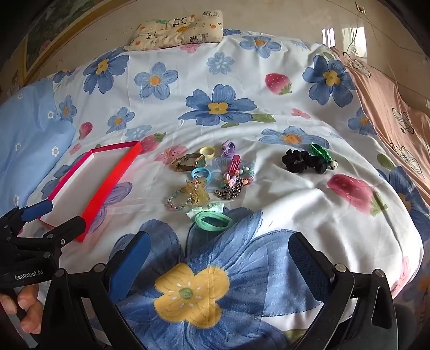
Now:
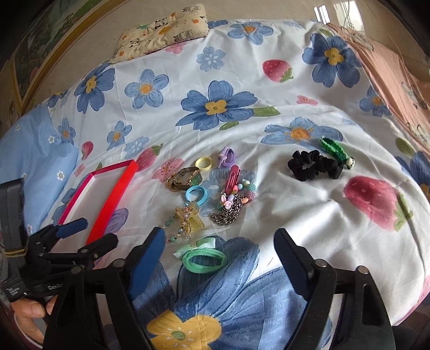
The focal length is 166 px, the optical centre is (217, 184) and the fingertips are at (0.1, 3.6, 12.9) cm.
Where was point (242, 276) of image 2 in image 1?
[248, 233]
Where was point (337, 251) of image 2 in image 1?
[323, 222]
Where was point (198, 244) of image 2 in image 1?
[209, 207]
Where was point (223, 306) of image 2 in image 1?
[233, 257]
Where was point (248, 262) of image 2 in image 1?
[254, 221]
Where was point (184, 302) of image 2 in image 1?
[197, 254]
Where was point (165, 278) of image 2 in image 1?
[174, 237]
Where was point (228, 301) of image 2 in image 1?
[238, 253]
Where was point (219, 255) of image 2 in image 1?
[227, 218]
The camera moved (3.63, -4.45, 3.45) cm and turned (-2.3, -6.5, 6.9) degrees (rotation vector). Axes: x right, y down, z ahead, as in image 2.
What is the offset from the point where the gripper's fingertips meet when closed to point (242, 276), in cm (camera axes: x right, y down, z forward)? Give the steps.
Same point in image 1: (248, 233)
Lens distortion: too large to triangulate
Depth by eye ≈ 13.4 cm
Right of the camera ≈ 2.2 cm
Down from the camera ≈ 8.4 cm
Offset = (right, down, depth) − fingertips = (2.2, 8.4, 13.4) − (0.1, 3.6, 12.9) = (2.1, 4.8, 0.5) cm
Would closing now pinch that exact spot? no
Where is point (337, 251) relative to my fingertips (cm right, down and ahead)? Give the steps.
Same point in image 1: (323, 222)
Lens distortion: too large to triangulate
Depth by eye ≈ 12.9 cm
Right of the camera ≈ 12.5 cm
Down from the camera ≈ 6.9 cm
Offset = (right, down, depth) − fingertips = (12.5, 6.9, 12.9) − (0.1, 3.6, 12.9) = (12.4, 3.3, 0.0) cm
Would closing now pinch that exact spot? no
